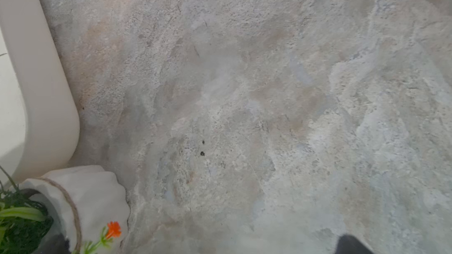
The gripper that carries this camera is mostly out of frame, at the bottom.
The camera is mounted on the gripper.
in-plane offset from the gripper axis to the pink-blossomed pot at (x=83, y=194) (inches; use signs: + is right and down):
(-4, 4)
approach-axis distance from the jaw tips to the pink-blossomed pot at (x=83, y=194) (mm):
126
